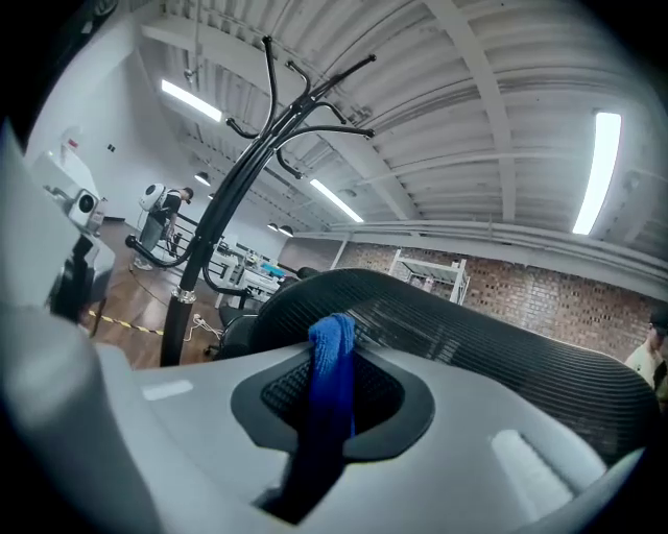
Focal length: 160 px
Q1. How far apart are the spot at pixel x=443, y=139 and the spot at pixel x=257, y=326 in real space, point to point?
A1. 7.4 feet.

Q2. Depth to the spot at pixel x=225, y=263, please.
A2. 6.9 feet.

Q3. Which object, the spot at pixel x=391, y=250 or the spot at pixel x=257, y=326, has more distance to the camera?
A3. The spot at pixel x=391, y=250.

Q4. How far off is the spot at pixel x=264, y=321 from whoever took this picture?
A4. 0.4 feet.

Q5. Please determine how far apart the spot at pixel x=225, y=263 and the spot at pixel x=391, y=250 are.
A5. 10.4 feet.

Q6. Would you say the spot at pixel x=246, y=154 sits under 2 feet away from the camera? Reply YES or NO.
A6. YES.

